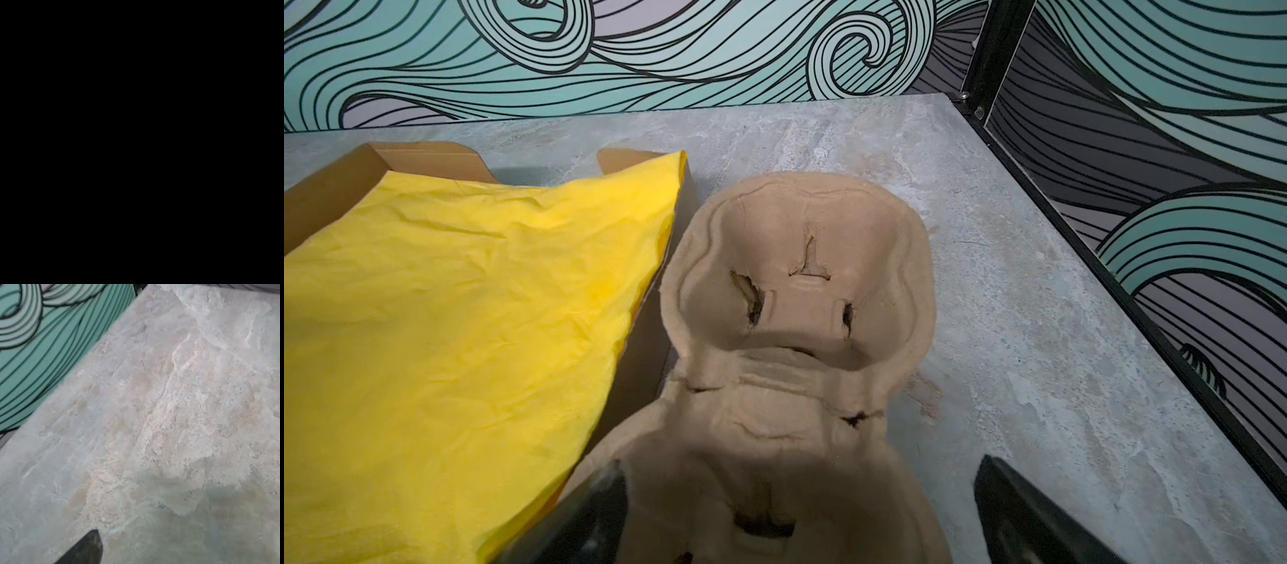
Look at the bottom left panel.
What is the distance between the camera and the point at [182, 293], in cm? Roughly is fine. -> 34 cm
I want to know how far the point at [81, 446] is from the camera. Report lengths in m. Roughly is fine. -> 0.22 m
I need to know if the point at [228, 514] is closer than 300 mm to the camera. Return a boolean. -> true
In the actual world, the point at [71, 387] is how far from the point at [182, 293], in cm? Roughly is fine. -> 23 cm
